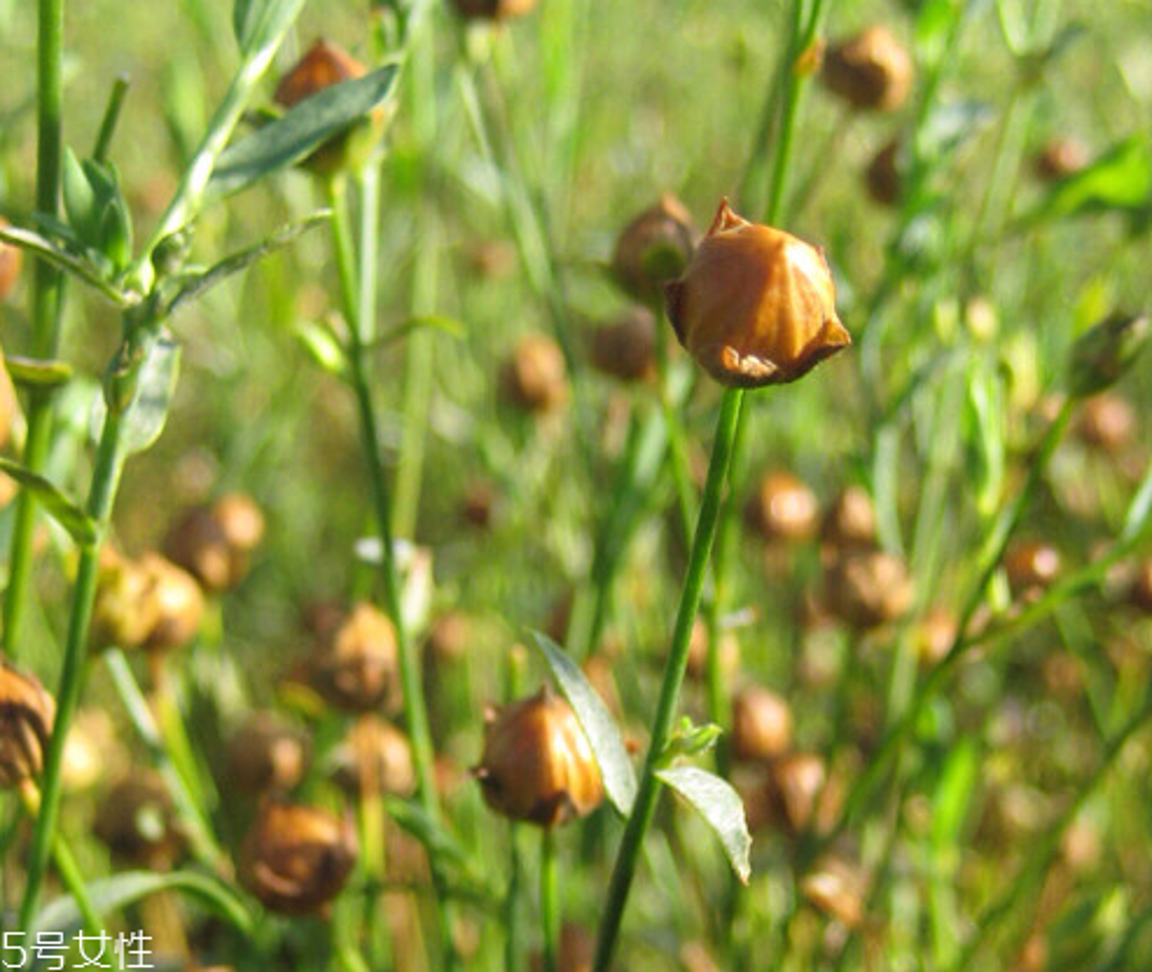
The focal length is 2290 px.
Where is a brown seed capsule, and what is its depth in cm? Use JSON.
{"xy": [755, 304], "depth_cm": 10.1}
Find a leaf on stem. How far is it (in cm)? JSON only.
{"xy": [592, 725], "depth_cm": 11.0}
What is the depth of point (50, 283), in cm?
12.2
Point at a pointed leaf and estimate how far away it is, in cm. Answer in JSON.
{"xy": [300, 132], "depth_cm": 11.3}
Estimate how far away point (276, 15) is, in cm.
11.1
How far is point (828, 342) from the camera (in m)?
0.102
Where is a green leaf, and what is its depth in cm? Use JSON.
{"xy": [139, 891], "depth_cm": 12.4}
